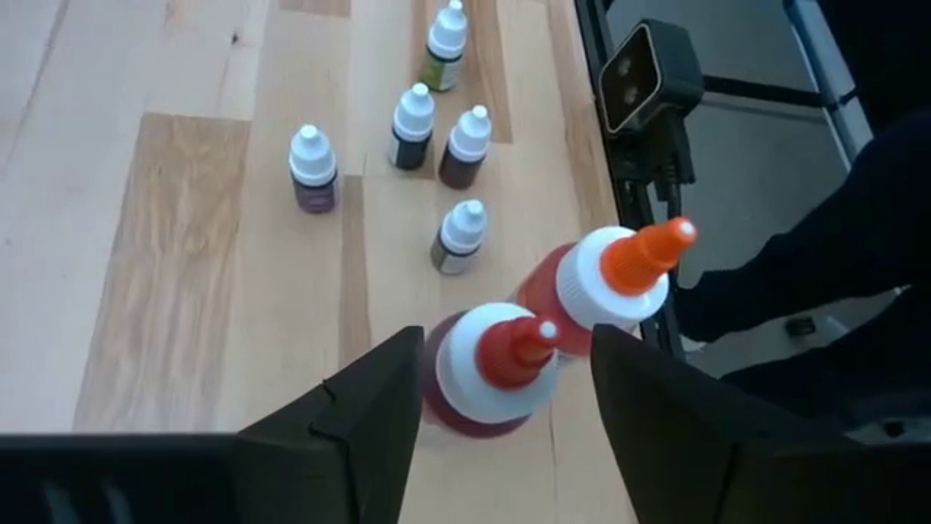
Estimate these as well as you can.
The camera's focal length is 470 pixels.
How far does the red-tipped bottle at (489, 354) lie from the point of view of this shot? [cm] Number only.
9.8

Where does the orange-tipped bottle at (597, 283) sit relative to the end effector, in its frame, along all three axes? [cm]
right 2.3; up 1.0; forward 1.7

Tell me the sideways distance I'd have to cover to line up with the red-tipped bottle at (489, 354). [cm]
left 0.6

